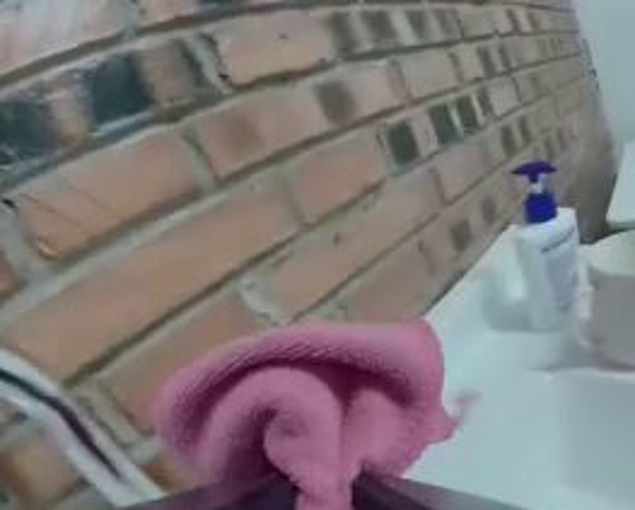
Does the spot at (37, 235) lie beyond 400 mm of the camera?
=> no
At what distance from the camera does the spot at (13, 122) appear (mm)?
=> 179 mm
What's the distance to the spot at (435, 76) from the camera position (mm)?
=> 401 mm
Does the spot at (496, 15) lie farther from the camera than the spot at (295, 180)?
=> yes
what depth is the spot at (614, 332) at
Answer in mm.
=> 234 mm
